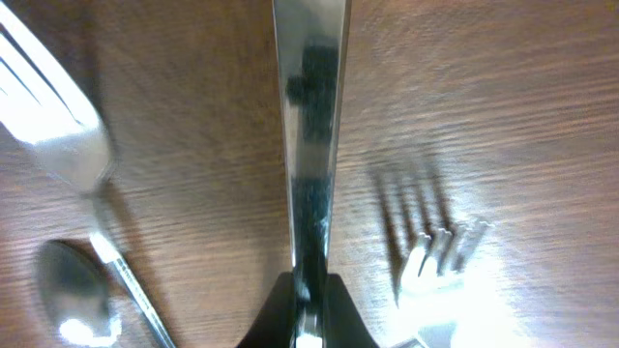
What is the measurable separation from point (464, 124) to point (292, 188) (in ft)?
0.183

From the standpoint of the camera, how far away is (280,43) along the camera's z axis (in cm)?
8.3

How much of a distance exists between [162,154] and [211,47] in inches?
1.41

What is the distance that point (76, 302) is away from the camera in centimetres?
11.9

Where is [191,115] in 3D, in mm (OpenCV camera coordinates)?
(-34, -17, 92)

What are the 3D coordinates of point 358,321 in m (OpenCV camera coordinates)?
(0.011, 0.031, 0.065)

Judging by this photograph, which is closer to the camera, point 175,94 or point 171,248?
point 175,94

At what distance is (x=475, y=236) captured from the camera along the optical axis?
0.110m

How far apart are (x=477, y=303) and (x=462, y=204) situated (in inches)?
1.83

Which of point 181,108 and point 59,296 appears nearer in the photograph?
point 181,108

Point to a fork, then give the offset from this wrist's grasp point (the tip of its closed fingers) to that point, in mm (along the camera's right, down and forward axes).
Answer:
(436, 261), offset (48, -3, 19)

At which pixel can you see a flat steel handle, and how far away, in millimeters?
[309, 115], 87 millimeters

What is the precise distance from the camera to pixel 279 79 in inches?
3.45

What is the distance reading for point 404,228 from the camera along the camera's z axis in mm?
108

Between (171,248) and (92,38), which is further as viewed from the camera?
(171,248)

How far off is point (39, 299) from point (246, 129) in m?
0.107

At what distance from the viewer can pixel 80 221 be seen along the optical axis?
0.346ft

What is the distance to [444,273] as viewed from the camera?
116mm

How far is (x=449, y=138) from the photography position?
9.6cm
